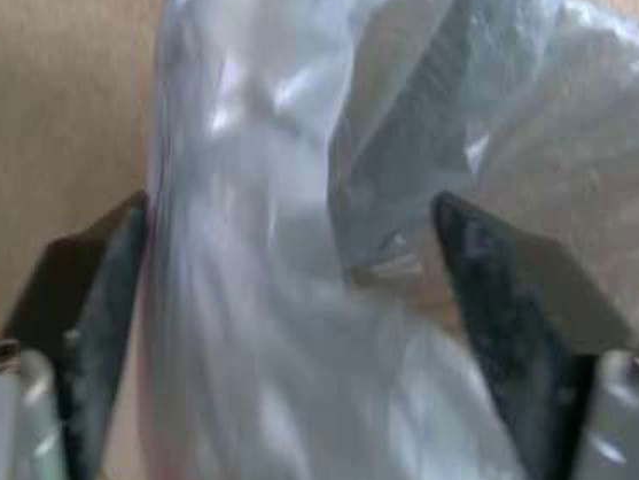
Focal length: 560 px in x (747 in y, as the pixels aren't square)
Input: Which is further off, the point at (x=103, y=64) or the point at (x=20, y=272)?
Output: the point at (x=103, y=64)
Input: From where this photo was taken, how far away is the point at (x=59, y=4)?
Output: roughly 38.0 cm
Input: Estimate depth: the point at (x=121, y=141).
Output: roughly 37.5 cm
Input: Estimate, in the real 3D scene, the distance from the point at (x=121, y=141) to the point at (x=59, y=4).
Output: roughly 9.2 cm
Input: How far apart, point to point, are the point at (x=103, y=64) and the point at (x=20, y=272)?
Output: roughly 13.2 cm
